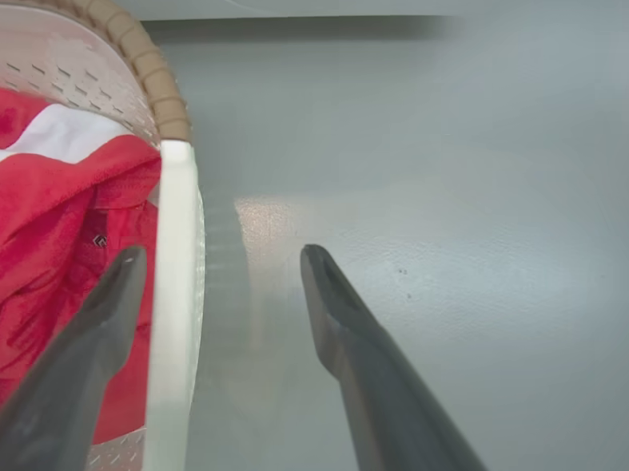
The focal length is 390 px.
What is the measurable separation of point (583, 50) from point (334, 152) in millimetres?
176

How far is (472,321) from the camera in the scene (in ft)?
0.76

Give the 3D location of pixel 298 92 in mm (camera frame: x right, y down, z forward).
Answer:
(-11, -90, 255)

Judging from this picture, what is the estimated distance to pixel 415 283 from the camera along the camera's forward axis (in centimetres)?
23.4

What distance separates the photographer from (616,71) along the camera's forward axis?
284 millimetres

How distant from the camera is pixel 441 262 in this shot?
0.801 feet

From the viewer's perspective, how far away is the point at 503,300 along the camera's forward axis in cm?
23.6

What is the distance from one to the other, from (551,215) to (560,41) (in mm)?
120

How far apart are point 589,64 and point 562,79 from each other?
20mm

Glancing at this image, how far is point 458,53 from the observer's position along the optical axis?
0.28 m

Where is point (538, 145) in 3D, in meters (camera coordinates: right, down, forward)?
(0.137, -0.056, 0.275)

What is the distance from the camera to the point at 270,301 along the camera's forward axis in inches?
7.66

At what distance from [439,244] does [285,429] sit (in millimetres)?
138

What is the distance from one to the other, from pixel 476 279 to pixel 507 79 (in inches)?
5.38

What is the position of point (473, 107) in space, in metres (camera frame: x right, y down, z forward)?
(0.100, -0.083, 0.280)

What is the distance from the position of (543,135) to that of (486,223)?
71mm

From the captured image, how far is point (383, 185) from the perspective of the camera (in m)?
0.26

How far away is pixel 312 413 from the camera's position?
7.50 inches
